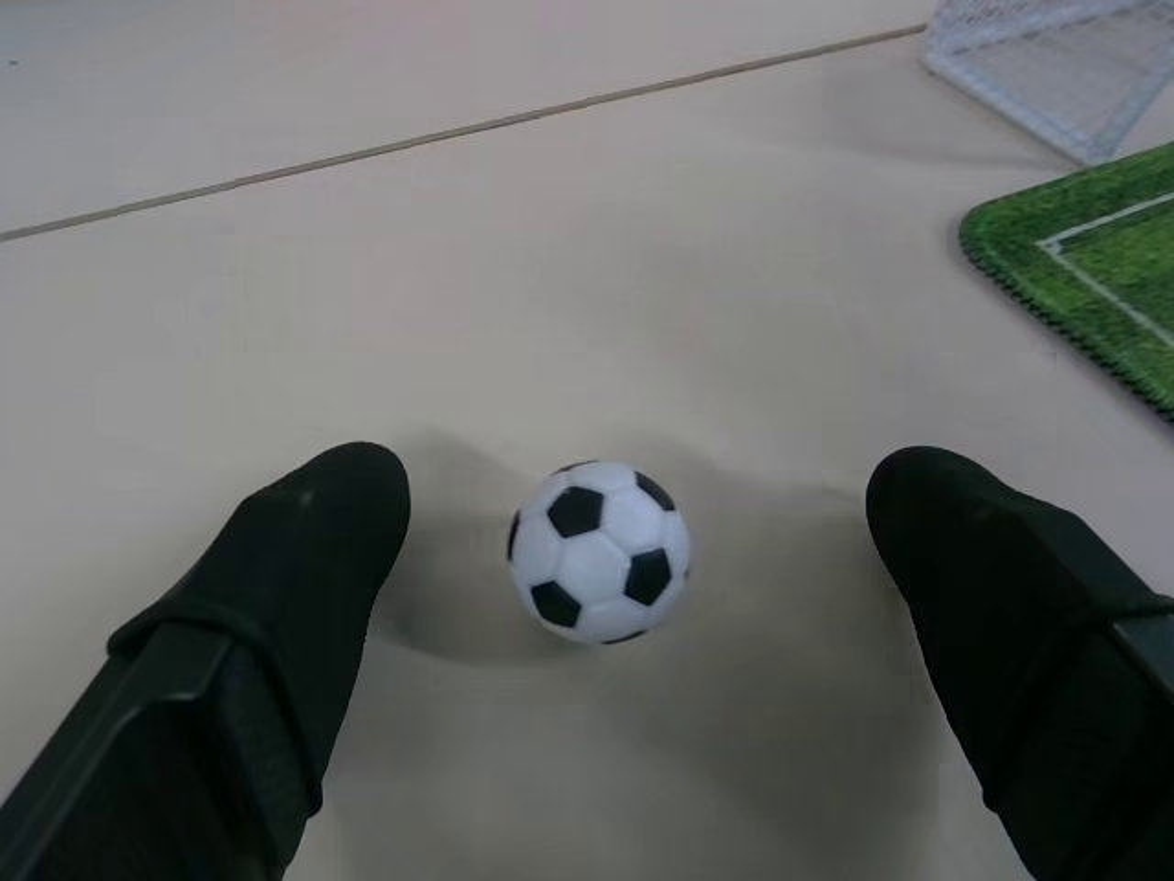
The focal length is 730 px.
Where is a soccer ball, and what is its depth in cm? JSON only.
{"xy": [597, 551], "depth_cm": 8.3}
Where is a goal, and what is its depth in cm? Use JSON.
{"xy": [1074, 68], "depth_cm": 17.6}
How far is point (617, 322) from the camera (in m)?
0.12
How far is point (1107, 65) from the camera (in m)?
0.18
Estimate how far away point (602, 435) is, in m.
0.10
